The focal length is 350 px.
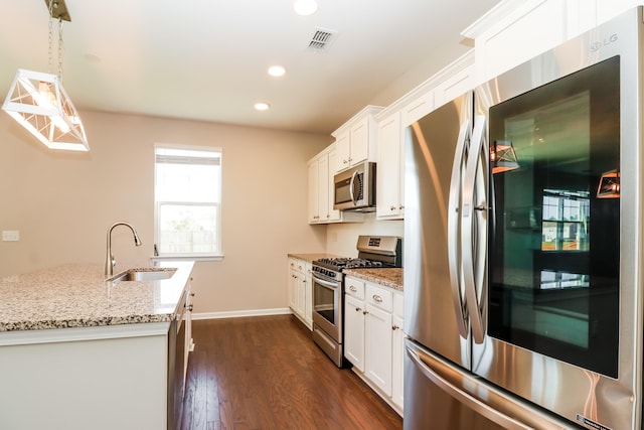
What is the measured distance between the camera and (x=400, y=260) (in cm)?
324

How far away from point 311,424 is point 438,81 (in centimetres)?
237

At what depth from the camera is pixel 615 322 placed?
86cm

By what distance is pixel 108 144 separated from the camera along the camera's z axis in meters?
4.44

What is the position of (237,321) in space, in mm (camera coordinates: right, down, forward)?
(-1102, 1399, 4602)

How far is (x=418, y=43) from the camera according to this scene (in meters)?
2.73

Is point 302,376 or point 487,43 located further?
point 302,376

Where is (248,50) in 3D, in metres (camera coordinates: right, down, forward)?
(-0.60, -1.33, 2.85)

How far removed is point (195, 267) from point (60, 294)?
9.97 ft

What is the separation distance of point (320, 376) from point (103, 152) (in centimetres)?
379

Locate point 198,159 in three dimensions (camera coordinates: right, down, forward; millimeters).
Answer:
(-1690, -759, 4809)

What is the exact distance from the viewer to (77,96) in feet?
12.7

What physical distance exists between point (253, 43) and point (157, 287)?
6.39ft

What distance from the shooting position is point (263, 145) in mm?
5051

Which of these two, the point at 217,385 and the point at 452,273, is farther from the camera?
the point at 217,385

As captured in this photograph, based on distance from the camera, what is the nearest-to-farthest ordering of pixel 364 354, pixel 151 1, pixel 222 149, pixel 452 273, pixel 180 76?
1. pixel 452 273
2. pixel 151 1
3. pixel 364 354
4. pixel 180 76
5. pixel 222 149

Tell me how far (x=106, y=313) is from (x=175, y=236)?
355 centimetres

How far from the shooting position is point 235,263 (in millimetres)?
4883

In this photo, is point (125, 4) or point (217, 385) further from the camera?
point (217, 385)

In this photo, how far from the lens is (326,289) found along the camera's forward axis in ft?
11.0

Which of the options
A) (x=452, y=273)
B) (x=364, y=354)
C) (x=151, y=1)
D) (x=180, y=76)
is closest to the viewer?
(x=452, y=273)

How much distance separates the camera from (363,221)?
4059 mm

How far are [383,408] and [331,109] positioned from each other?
125 inches
